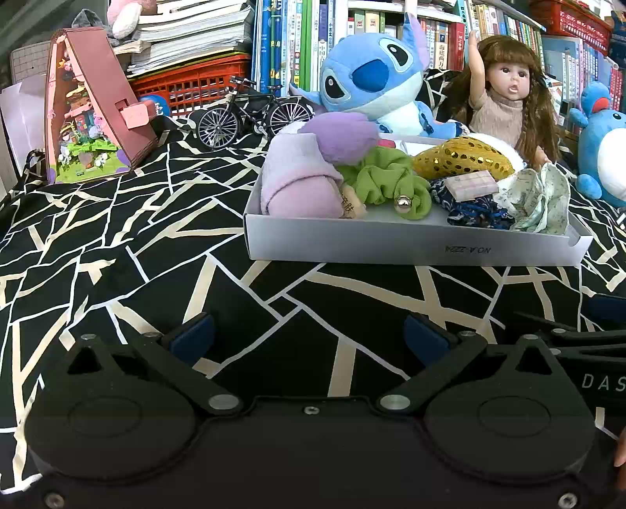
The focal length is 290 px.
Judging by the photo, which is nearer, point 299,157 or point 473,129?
point 299,157

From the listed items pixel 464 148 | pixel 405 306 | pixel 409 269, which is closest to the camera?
pixel 405 306

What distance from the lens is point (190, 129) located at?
41.0 cm

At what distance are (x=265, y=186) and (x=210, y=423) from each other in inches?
6.83

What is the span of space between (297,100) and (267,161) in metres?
0.243

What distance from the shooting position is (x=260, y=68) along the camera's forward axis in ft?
1.328

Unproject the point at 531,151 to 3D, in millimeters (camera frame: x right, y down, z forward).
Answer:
(338, -146, 336)

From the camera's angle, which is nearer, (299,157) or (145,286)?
(145,286)

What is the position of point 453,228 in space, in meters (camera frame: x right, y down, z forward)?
(0.091, -0.012, 0.173)

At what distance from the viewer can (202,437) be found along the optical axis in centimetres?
4.5

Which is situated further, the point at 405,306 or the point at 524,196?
the point at 524,196

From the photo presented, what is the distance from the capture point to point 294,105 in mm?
405

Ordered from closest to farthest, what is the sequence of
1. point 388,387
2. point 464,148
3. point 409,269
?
point 388,387, point 409,269, point 464,148

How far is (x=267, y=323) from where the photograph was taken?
156 millimetres

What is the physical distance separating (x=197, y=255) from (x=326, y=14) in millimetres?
430

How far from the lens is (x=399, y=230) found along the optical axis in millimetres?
175

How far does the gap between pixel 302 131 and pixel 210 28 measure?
0.951ft

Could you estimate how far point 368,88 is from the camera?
31.6cm

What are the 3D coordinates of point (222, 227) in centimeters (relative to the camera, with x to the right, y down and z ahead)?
(-7.2, -1.6, 22.9)

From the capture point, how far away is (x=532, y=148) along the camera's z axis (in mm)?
335

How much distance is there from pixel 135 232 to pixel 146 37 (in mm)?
367

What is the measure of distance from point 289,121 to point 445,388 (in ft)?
1.381

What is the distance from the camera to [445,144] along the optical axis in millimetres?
235
